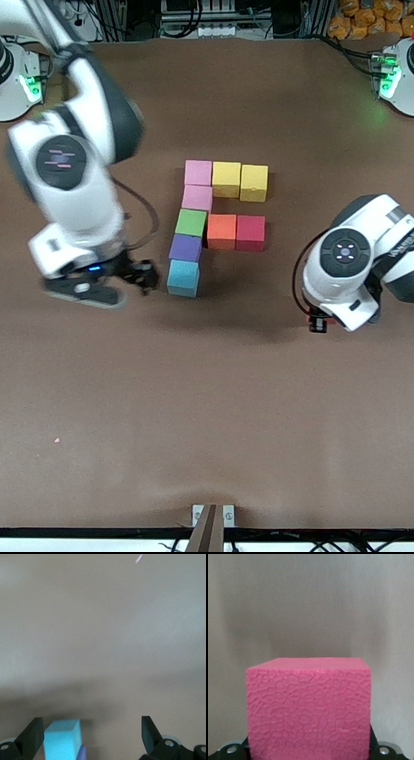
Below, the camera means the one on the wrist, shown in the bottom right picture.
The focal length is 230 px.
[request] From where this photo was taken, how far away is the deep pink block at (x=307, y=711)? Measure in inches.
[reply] 4.2 in.
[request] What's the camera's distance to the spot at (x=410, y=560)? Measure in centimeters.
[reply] 19.0 cm.
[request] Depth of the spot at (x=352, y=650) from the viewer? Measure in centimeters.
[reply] 20.8 cm.
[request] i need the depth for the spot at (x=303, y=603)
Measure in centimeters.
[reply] 21.1 cm.
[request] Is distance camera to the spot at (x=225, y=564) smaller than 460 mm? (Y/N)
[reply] Y.
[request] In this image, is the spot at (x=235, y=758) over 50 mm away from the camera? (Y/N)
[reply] Y.
